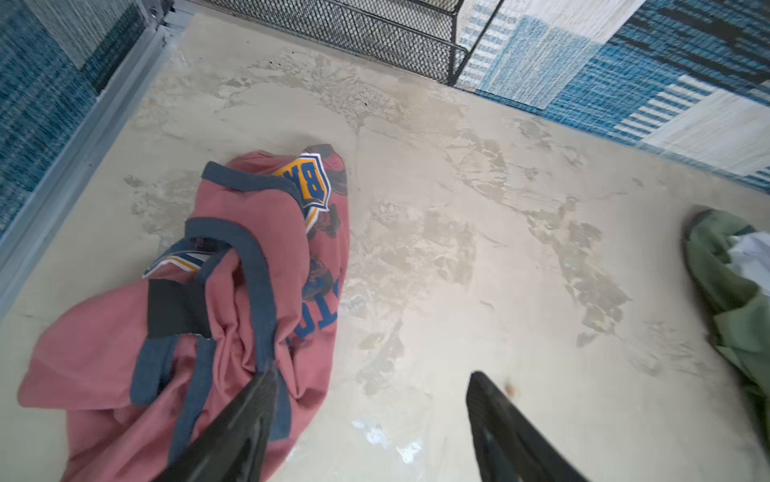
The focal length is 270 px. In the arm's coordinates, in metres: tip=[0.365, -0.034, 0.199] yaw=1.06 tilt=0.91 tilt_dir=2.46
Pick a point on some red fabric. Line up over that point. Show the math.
Red fabric: at (104, 342)
Where the gripper would land: (332, 376)
Error right in the image ≈ -0.159 m
Error up in the image ≈ 0.022 m
Image right, in the arm's axes = (cos(yaw), sin(yaw)) = (cos(1.06), sin(1.06)) = (0.489, 0.872)
Image up, in the arm's axes = (-sin(yaw), cos(yaw)) = (-0.872, 0.489)
Move = error right × image right + error up × image up = -0.159 × (0.489, 0.872) + 0.022 × (-0.872, 0.489) = (-0.097, -0.128) m
New position = tip + move = (0.365, -0.034) + (-0.097, -0.128) = (0.268, -0.162) m
Distance to move = √((-0.097)² + (-0.128)²) = 0.161 m
Already lined up (within 0.02 m)? 0.161 ≥ 0.02, so no
